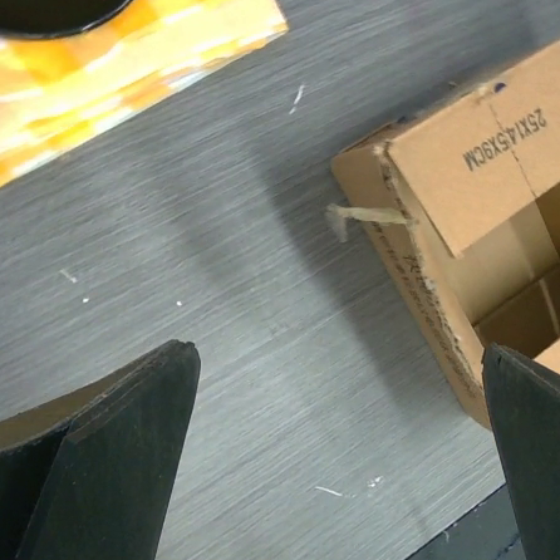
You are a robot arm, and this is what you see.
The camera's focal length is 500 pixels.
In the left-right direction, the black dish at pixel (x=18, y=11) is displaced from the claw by 168 mm to the left.
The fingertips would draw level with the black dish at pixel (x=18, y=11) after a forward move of 195 mm.
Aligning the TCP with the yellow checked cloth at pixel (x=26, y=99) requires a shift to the left.
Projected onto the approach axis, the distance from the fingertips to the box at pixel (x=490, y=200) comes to 143 mm.
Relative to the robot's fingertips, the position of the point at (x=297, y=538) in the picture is lower.
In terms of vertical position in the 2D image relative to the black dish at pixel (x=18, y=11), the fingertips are further down.
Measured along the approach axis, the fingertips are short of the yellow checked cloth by 166 mm.
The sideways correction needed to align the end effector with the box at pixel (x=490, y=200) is 87 mm to the right.
